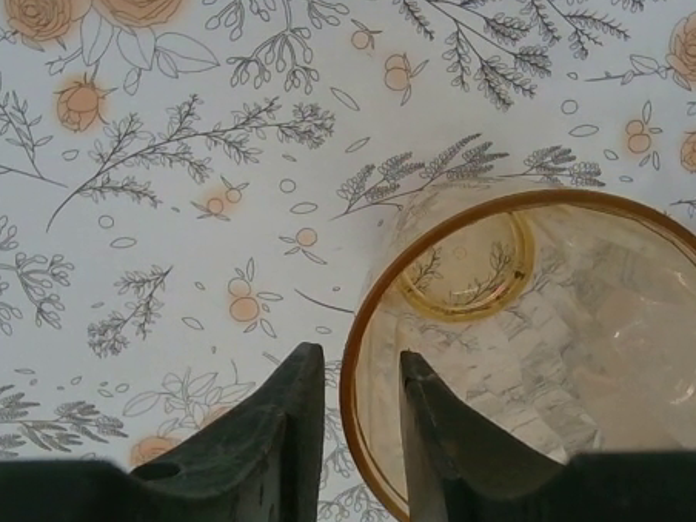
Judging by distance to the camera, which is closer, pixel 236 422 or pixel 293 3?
pixel 236 422

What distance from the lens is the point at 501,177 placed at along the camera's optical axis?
9.76 inches

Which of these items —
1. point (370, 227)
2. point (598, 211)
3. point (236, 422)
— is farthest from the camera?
point (370, 227)

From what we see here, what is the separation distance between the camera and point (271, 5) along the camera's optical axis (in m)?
0.236

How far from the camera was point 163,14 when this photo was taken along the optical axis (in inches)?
9.40

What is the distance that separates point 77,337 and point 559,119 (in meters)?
0.228

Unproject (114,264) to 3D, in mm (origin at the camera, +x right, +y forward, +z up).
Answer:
(-101, 263, -1)

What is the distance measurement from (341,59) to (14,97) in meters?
0.135

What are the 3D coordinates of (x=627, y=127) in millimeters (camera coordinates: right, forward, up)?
(112, 241, 54)

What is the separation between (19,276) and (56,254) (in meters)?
0.021

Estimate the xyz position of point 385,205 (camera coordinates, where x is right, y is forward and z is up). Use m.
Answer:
(0.016, 0.252, 0.023)

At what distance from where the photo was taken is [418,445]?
0.104 meters

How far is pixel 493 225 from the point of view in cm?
24.3

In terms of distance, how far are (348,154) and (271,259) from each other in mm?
55

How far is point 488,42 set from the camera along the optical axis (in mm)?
236

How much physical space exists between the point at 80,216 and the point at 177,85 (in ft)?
0.231

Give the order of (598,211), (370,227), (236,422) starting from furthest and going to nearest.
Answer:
1. (370,227)
2. (598,211)
3. (236,422)

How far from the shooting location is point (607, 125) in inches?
9.52

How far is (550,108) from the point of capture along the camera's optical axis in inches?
9.49

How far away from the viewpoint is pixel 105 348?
0.893 ft

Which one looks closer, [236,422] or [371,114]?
[236,422]

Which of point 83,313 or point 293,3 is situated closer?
point 293,3

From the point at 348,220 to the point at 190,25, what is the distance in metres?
0.099
